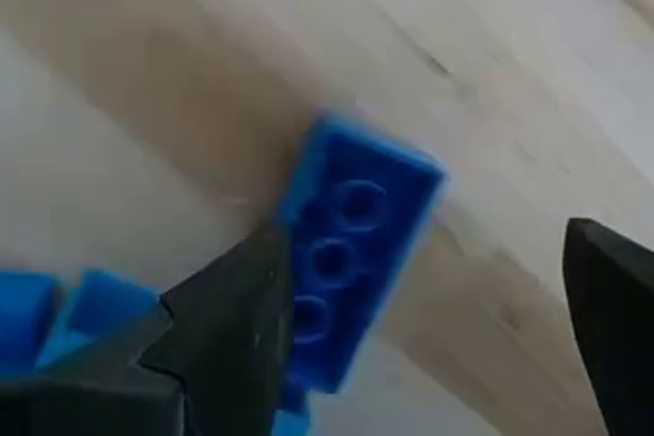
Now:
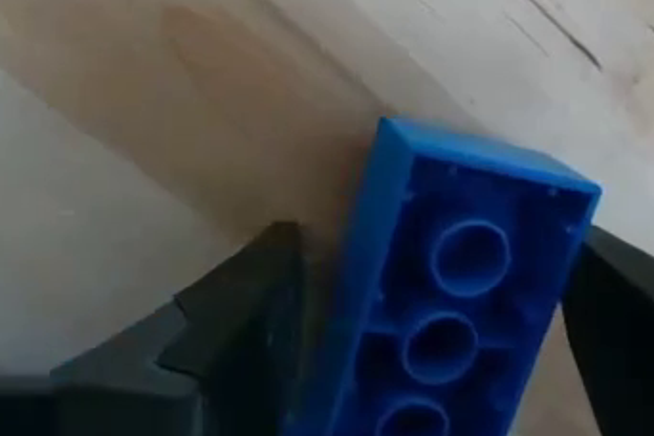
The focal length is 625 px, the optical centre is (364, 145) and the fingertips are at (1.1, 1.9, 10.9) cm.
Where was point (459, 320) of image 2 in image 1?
[346, 246]
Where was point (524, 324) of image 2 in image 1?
[389, 261]
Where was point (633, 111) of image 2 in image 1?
[475, 108]
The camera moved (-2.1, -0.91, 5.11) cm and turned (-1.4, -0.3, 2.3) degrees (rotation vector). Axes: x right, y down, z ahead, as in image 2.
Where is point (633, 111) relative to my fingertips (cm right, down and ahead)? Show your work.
In image 1: (475, 108)
Lens distortion: small
With the camera's turn undone = (475, 108) rotated by (1.4, 0.3, -2.3) degrees = (477, 88)
Parallax in x = 477 − 633 = -156 px
Pixels from centre = 477 − 364 = 113 px
Depth = (focal length × move right − pixels from centre × move ahead) / parallax = (625 × (-2.1) − 113 × 5.11) / (-156) = (-1312.5 − 577.43) / (-156) = -1889.93 / (-156) = 12.1 cm
Right of the camera = (x − centre x) × depth / focal length = (633 − 364) × 12.1 / 625 = 5.2 cm
Down from the camera = (y − centre y) × depth / focal length = (111 − 145) × 12.1 / 625 = -0.7 cm
From the fingertips = (right, down, depth) − fingertips = (5.2, -0.7, 12.1) − (1.1, 1.9, 10.9) = (4.1, -2.6, 1.2) cm
Between the fingers? no
